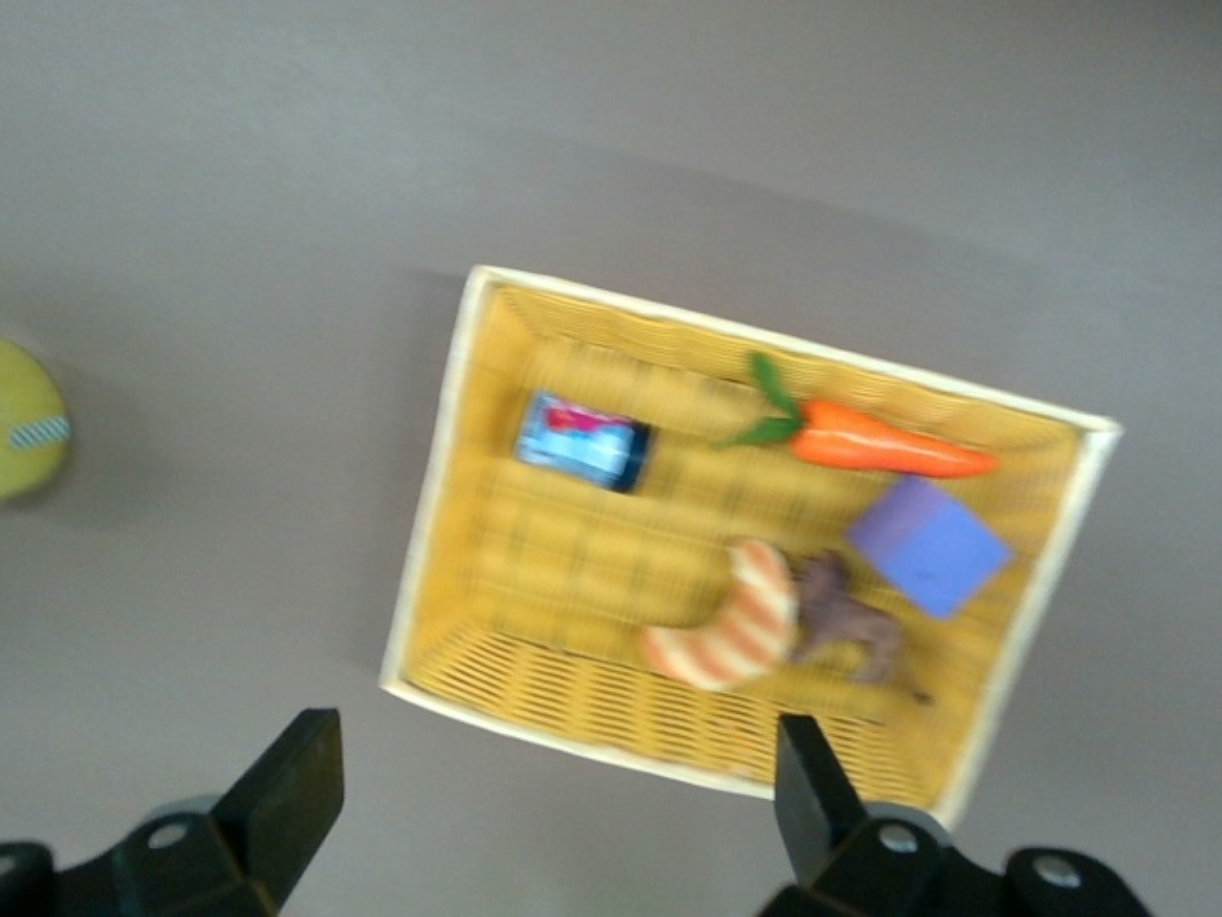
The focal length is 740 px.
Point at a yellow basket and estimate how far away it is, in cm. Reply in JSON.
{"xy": [537, 574], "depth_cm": 51.8}
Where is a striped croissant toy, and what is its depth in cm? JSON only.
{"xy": [749, 639], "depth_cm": 49.1}
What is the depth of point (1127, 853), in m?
0.570
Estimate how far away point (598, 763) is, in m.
0.553
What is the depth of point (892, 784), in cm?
50.3
